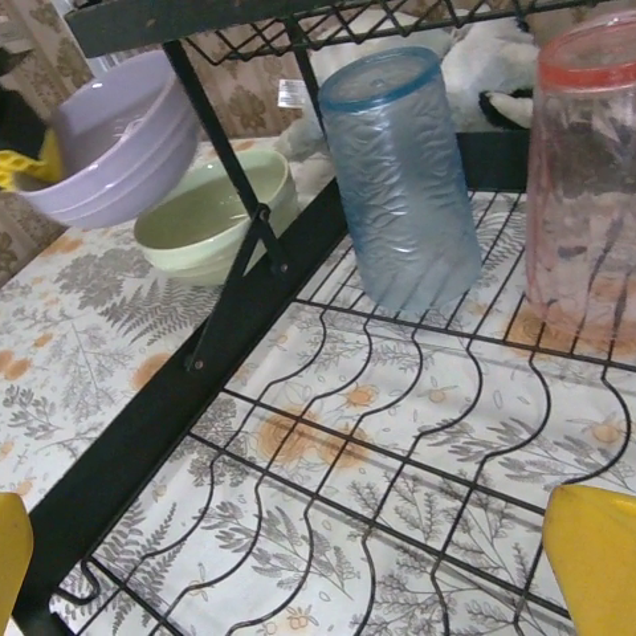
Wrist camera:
<question>Determine whether the pink tumbler at (616,100) lies to the right or left of the gripper in image coordinates.</question>
<answer>right</answer>
<question>Look at the dish rack at (308,274): is the pink tumbler at (616,100) to its left or its right in the photo?</question>
<answer>right</answer>
<question>quick depth q: does the dish rack at (308,274) need to go farther from the cam or closer to the cam to get to the pink tumbler at (616,100)?</question>
<answer>closer</answer>
<question>Direction in the image for moving the pink tumbler at (616,100) to the dish rack at (308,274)? Answer up or down.</question>
<answer>down</answer>
